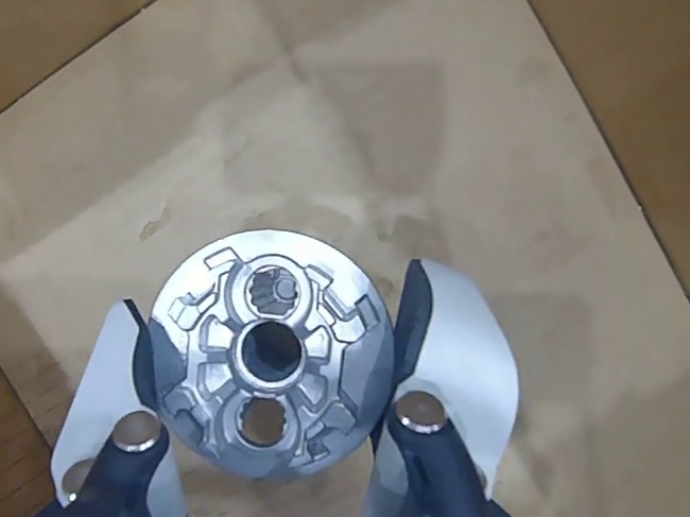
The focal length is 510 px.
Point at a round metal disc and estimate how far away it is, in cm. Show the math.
Location: (273, 315)
Endpoints: (271, 230), (271, 476)
Size in pixels = 476 − 230 = 246 px
Real size ≈ 5.3 cm
Distance from the camera = focal length × real size ÷ size in pixels = 510 × 5.3 ÷ 246 = 11.0 cm
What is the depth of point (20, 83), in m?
0.161
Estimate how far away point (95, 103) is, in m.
0.167
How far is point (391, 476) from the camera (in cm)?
8.2
